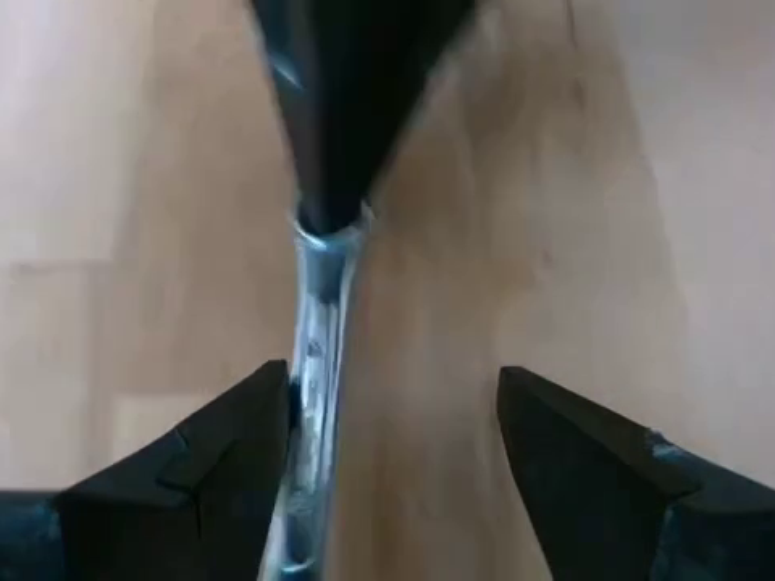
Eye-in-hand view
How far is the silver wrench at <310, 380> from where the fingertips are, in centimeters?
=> 1.8 centimeters
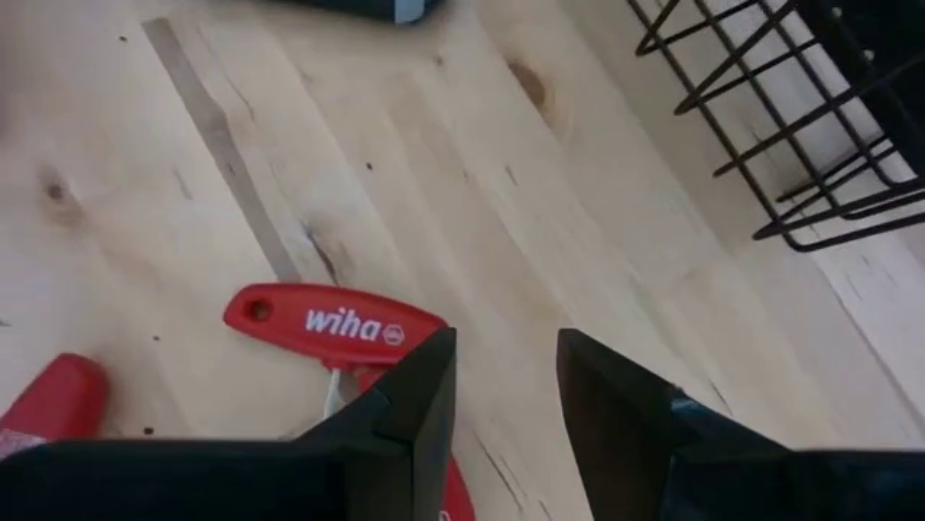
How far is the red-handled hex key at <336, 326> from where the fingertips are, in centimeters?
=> 7.1 centimeters
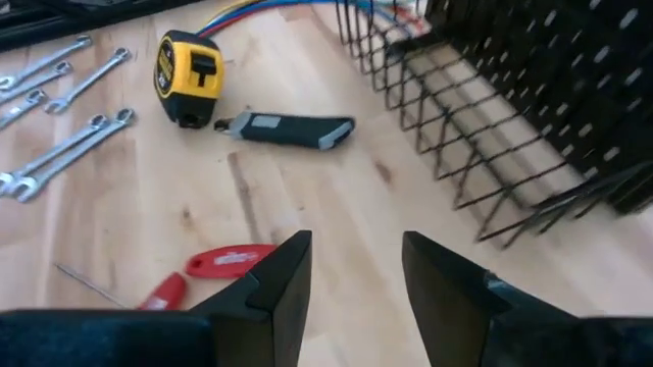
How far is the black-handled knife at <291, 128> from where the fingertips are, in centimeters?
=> 23.7 centimeters
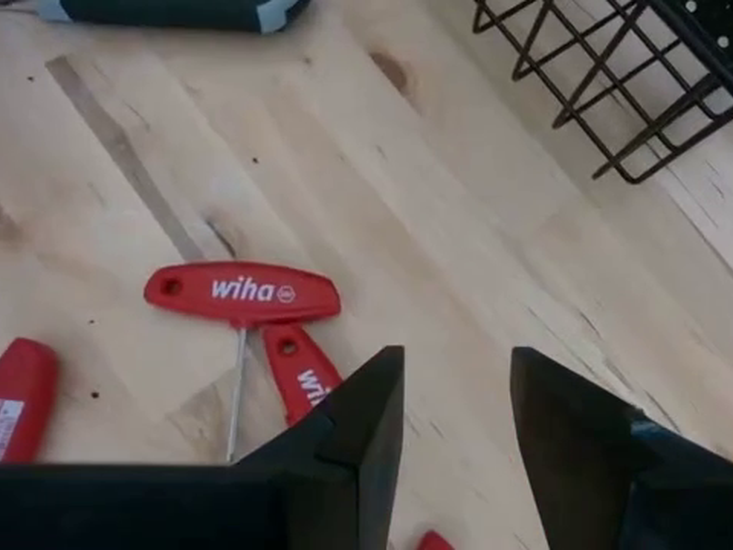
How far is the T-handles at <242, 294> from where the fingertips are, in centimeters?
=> 12.0 centimeters
